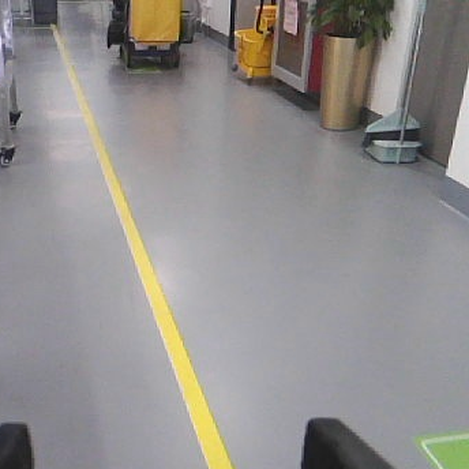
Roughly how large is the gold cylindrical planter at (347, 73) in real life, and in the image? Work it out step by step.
Real span ≈ 52.1 cm
Edges: (344, 128), (349, 38)
Apparent span = sqrt((349 - 344)^2 + (128 - 38)^2) = 90 px
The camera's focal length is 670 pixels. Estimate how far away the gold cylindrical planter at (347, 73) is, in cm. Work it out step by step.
Distance from the camera = focal length * real span / apparent span = 670 * 52.1 / 90 = 387.9 cm
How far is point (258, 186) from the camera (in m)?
3.25
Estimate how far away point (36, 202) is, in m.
2.99
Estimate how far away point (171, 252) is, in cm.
256.4
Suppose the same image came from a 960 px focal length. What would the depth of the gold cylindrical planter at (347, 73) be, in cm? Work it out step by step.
Distance from the camera = focal length * real span / apparent span = 960 * 52.1 / 90 = 555.7 cm
